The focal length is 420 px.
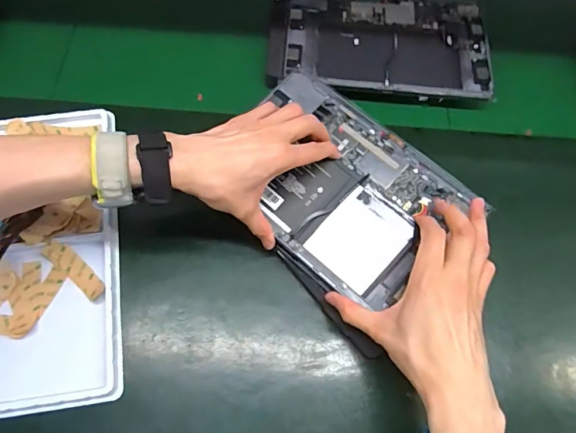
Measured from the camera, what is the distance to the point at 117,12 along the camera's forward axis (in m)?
0.750

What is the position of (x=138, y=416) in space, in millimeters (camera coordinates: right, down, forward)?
(-143, 190, 383)

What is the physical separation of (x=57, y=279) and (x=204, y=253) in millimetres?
157

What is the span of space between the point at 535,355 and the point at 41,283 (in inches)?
19.96

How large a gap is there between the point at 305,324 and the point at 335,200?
0.130 metres

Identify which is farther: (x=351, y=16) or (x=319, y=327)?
(x=351, y=16)

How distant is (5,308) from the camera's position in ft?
1.330

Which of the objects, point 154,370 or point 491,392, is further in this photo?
point 154,370

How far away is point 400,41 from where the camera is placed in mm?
563

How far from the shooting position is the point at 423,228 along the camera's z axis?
0.391 meters

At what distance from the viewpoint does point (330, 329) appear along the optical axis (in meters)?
0.426

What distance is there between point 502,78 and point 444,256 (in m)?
0.327

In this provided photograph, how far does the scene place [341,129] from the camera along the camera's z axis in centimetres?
46.3

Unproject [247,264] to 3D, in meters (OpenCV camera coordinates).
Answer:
(-0.045, 0.052, 0.445)

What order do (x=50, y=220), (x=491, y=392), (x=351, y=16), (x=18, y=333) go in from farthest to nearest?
(x=351, y=16), (x=50, y=220), (x=18, y=333), (x=491, y=392)

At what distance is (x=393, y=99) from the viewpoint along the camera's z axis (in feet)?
1.757

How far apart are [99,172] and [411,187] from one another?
303 mm

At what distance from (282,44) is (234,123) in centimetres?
20.5

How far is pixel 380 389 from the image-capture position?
40.4 centimetres

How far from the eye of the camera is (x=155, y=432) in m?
0.380

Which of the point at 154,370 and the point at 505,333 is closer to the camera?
the point at 154,370

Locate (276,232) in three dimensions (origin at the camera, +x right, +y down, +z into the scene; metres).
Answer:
(-0.013, 0.016, 0.424)

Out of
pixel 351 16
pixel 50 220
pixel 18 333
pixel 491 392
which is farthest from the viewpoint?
pixel 351 16
